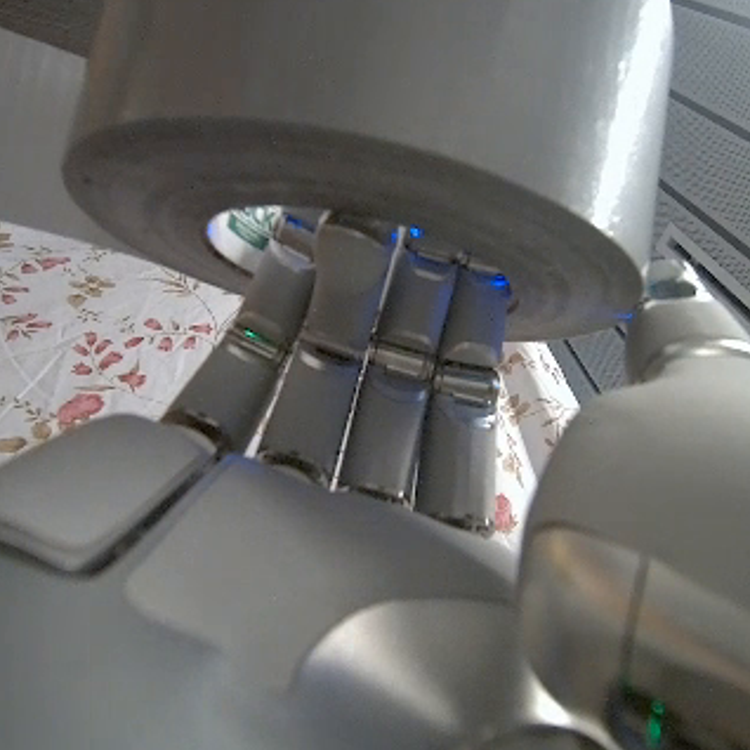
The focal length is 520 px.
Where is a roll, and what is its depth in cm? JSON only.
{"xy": [404, 76], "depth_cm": 6.8}
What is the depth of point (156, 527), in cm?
6.3
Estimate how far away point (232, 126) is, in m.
0.072
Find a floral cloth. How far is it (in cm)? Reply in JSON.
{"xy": [64, 340], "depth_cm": 58.3}
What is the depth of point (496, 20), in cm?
7.1
